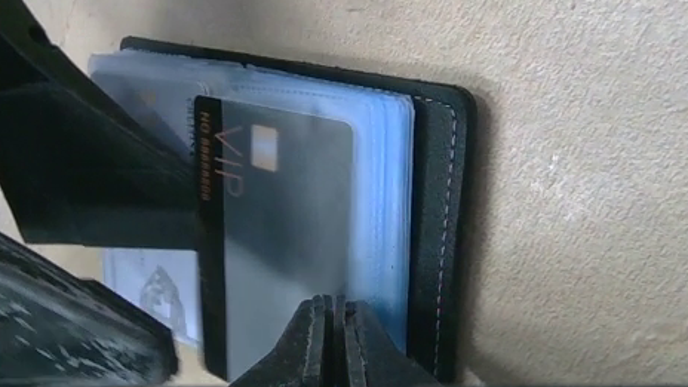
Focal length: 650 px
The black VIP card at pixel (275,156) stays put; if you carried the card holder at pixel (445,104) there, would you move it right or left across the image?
left

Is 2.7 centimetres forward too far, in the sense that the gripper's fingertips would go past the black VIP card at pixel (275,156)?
nope

